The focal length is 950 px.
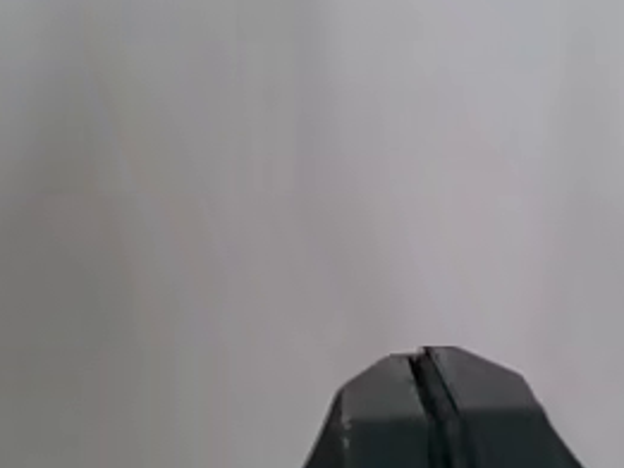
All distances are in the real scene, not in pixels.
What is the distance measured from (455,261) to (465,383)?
70 millimetres

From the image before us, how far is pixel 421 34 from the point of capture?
0.169m

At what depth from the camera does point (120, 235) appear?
0.486 feet

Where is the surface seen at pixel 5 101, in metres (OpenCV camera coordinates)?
(-0.050, -0.022, 0.159)

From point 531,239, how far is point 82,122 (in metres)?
0.075

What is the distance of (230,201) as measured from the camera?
0.498 ft

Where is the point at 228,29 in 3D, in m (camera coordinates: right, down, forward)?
(-0.014, -0.035, 0.168)

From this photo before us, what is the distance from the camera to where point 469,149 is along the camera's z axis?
6.22 inches

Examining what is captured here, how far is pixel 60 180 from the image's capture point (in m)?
0.153

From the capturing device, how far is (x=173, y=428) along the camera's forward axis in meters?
0.133

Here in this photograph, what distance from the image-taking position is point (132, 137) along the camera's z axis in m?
0.157

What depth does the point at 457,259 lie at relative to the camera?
0.148m

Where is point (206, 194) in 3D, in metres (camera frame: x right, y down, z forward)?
(-0.017, -0.006, 0.152)

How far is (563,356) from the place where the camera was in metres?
0.140

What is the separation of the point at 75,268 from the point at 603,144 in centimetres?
8.9

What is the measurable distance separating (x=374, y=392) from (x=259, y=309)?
65 mm
